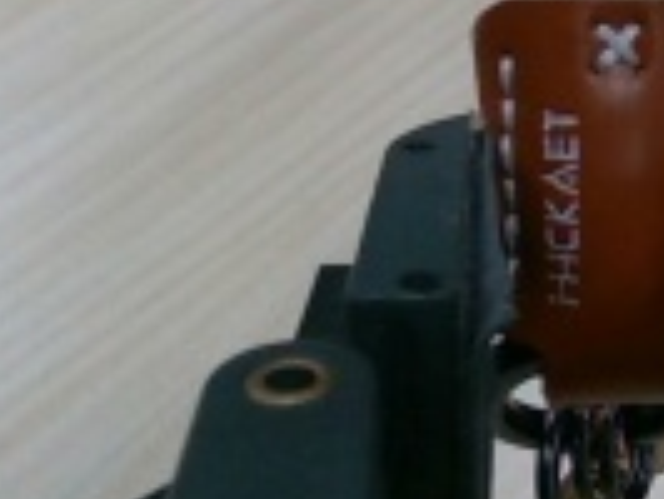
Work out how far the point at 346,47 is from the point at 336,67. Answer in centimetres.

0.8cm

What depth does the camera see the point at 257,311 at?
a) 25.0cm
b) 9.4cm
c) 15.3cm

a) 25.0cm

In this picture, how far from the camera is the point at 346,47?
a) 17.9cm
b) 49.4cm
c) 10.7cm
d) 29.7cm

d) 29.7cm

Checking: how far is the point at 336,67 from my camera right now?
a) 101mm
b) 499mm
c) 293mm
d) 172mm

c) 293mm

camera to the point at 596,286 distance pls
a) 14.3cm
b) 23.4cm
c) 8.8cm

c) 8.8cm

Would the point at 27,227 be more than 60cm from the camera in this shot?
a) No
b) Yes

a) No

